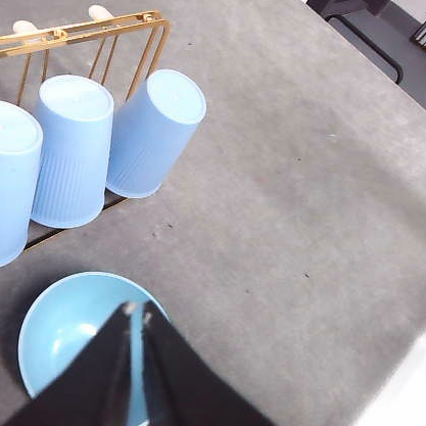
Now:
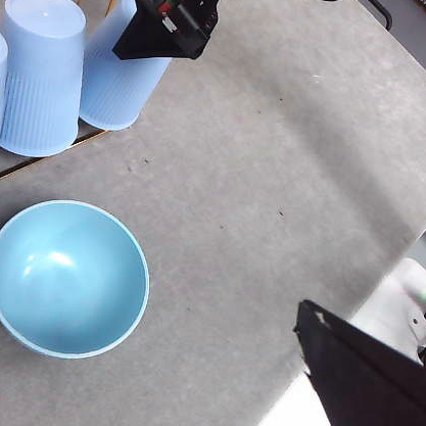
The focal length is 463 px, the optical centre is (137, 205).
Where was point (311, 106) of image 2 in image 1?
[329, 165]
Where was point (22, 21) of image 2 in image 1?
[55, 107]
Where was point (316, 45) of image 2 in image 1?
[330, 105]
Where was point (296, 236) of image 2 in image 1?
[324, 299]
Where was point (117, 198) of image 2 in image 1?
[143, 265]
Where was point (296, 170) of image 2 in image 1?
[319, 230]
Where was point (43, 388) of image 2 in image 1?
out of view
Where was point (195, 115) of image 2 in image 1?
[216, 179]
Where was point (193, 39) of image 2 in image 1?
moved
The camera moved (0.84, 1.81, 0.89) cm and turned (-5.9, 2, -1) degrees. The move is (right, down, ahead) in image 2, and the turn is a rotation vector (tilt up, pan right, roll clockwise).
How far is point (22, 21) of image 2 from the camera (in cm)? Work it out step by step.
Match in image 1: (55, 107)
Lens distortion: small
Without the rotation = (55, 107) rotated by (5.9, -2, 1) degrees = (38, 53)
Shift in y = 53 - 21 = 32 px
Pixels from centre = 53 - 205 = -152 px
Depth = (focal length × move down - pixels from centre × move ahead) / shift = (463 × 1.81 - (-152) × 0.89) / 32 = (838.03 - (-135.28)) / 32 = 973.31 / 32 = 30.4 cm
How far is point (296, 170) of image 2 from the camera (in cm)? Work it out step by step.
Match in image 1: (319, 230)
Lens distortion: small
Without the rotation = (319, 230) rotated by (5.9, -2, 1) degrees = (300, 185)
Shift in y = 185 - 170 = 15 px
Pixels from centre = 185 - 205 = -20 px
Depth = (focal length × move down - pixels from centre × move ahead) / shift = (463 × 1.81 - (-20) × 0.89) / 15 = (838.03 - (-17.8)) / 15 = 855.83 / 15 = 57.1 cm
